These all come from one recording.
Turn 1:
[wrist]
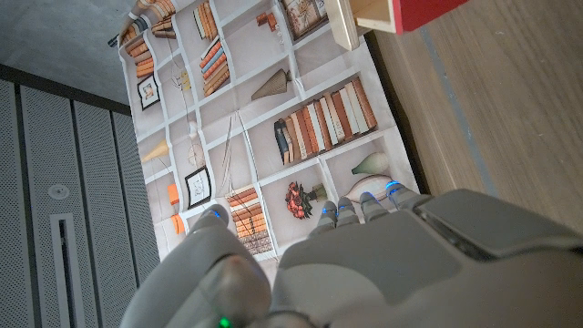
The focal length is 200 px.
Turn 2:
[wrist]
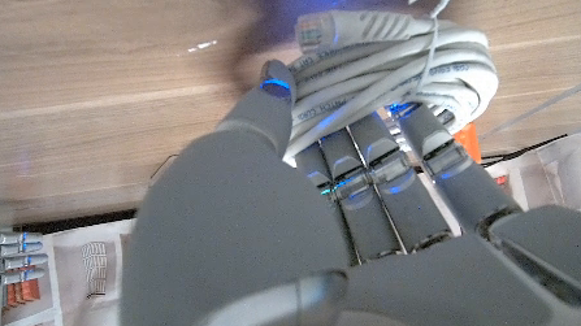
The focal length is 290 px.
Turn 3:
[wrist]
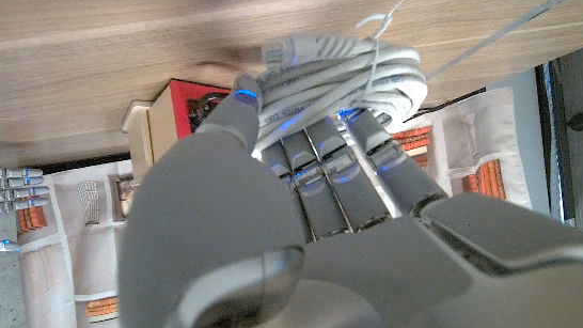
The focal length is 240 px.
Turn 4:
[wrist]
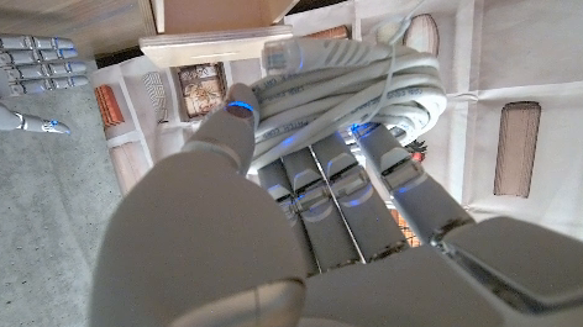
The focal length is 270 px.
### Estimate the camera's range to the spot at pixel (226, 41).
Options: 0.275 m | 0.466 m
0.275 m

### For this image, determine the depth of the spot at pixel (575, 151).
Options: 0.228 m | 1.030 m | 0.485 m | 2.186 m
0.485 m

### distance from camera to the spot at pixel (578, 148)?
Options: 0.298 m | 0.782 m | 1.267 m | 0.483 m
0.483 m

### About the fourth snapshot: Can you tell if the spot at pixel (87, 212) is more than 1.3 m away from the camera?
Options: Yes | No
No

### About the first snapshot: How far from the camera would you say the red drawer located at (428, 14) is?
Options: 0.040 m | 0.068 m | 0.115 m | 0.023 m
0.115 m

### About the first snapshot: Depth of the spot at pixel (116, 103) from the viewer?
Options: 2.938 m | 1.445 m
1.445 m

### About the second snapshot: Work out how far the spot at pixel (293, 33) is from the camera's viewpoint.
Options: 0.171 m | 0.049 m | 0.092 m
0.171 m

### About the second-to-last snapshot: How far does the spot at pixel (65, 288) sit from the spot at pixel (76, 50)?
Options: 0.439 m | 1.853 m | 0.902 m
0.902 m

